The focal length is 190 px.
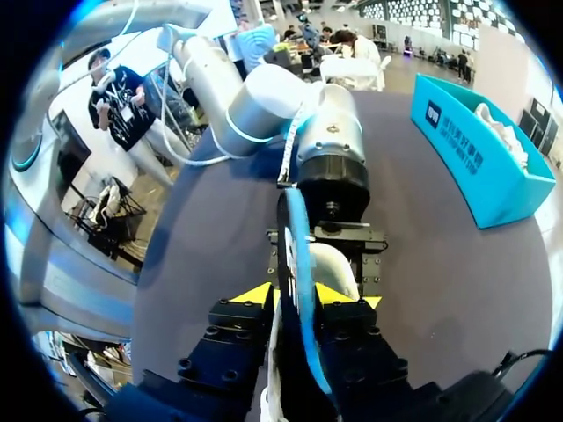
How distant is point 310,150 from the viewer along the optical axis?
215 millimetres

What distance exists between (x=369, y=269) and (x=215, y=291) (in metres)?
0.205

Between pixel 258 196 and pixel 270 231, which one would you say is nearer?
pixel 270 231

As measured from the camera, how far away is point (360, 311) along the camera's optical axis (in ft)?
0.256

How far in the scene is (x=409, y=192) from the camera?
0.267 meters

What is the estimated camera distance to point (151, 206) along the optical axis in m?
1.619

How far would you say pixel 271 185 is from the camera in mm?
325

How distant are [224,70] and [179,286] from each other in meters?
0.380

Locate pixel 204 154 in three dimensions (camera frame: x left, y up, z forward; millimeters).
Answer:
(242, 168, 440)

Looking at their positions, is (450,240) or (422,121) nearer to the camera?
(450,240)

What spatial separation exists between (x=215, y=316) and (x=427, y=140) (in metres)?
0.505

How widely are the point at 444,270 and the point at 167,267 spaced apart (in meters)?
0.445

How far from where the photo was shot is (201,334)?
0.198 m

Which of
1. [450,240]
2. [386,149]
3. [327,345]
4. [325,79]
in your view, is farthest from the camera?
[325,79]

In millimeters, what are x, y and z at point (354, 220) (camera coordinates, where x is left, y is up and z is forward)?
(-62, -4, 185)

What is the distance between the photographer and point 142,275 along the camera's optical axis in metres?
0.265

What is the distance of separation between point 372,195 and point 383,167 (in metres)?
0.076

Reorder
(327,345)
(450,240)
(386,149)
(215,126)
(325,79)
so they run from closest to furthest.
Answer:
(327,345), (450,240), (215,126), (386,149), (325,79)

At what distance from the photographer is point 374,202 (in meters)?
0.269

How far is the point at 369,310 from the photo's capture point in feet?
0.254

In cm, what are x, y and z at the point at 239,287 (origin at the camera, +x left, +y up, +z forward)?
(7.4, -9.8, 23.2)

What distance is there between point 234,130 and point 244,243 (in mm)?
175

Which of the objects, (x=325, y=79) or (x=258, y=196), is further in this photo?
(x=325, y=79)
